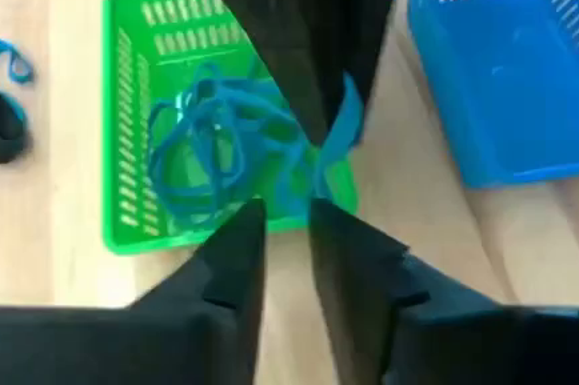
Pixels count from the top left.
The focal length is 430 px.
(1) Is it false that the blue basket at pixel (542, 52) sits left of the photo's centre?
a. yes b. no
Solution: a
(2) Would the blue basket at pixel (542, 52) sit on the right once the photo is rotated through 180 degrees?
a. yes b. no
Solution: b
